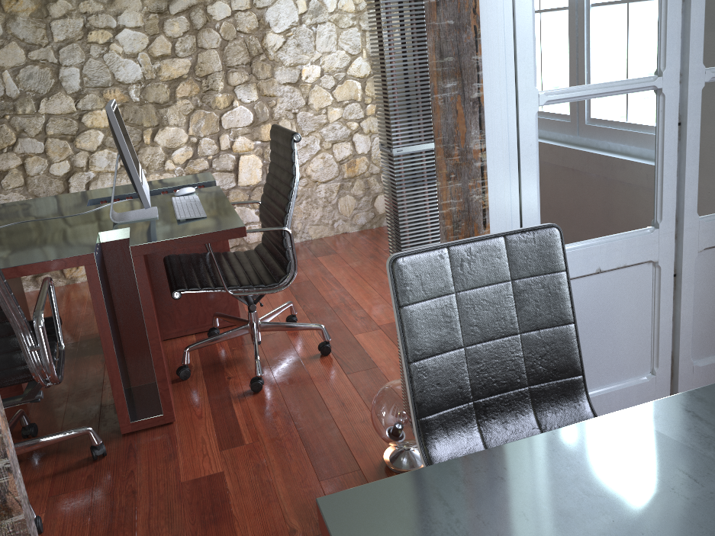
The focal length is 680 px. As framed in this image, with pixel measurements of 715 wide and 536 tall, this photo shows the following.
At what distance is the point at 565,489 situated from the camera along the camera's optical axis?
1.09m

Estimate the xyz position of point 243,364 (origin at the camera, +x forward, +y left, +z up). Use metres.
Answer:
(3.09, 0.52, -0.44)

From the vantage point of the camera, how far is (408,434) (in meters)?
2.14

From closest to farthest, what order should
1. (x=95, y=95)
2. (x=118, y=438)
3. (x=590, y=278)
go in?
1. (x=590, y=278)
2. (x=118, y=438)
3. (x=95, y=95)

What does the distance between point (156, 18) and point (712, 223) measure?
3416mm

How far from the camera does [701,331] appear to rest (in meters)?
2.23

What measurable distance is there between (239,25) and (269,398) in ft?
8.58

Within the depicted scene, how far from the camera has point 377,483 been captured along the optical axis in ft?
3.77

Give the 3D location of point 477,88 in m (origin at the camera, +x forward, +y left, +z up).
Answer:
(1.72, -0.31, 0.46)

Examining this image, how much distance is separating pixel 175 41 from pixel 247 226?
1305mm

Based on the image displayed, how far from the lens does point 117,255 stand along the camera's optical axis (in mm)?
2708

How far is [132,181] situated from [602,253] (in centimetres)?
175

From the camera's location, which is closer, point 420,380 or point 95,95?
point 420,380

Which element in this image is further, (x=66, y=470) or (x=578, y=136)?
(x=66, y=470)

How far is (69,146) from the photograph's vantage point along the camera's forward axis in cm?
419

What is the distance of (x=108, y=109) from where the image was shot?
2.49 metres

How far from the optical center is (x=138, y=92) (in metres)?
4.23

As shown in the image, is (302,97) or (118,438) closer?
(118,438)

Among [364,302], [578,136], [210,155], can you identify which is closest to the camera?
[578,136]

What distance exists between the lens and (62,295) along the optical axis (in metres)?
4.24

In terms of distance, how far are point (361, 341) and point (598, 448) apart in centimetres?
206

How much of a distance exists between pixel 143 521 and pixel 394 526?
53.7 inches

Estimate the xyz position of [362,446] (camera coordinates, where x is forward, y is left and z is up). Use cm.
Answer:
(240, -2, -62)
